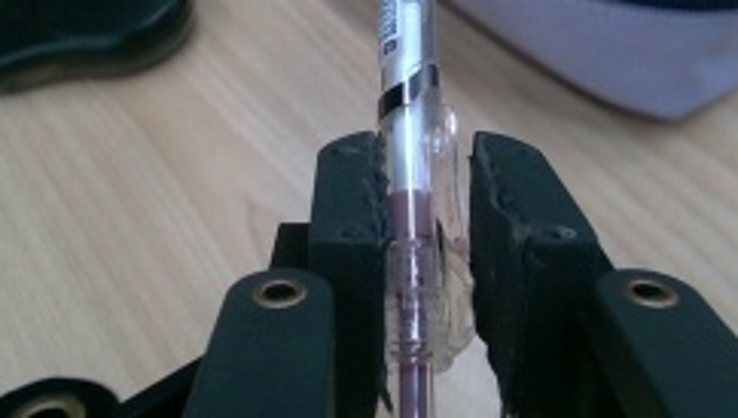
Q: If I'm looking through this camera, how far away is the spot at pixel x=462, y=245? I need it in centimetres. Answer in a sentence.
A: Along the camera's viewing axis, the spot at pixel x=462, y=245 is 10.4 centimetres out.
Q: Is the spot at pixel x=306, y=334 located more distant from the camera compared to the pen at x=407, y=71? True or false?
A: False.
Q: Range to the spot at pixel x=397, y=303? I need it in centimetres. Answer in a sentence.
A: The spot at pixel x=397, y=303 appears at a camera distance of 9.7 centimetres.
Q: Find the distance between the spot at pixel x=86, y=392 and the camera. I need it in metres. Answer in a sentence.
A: In camera coordinates, the spot at pixel x=86, y=392 has a depth of 0.062 metres.
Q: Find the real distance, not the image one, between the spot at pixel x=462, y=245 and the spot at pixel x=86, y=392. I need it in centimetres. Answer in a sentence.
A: Measured in 3D, the distance from the spot at pixel x=462, y=245 to the spot at pixel x=86, y=392 is 5.9 centimetres.
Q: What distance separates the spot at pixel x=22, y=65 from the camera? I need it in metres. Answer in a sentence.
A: Looking through the camera, the spot at pixel x=22, y=65 is about 0.188 metres away.
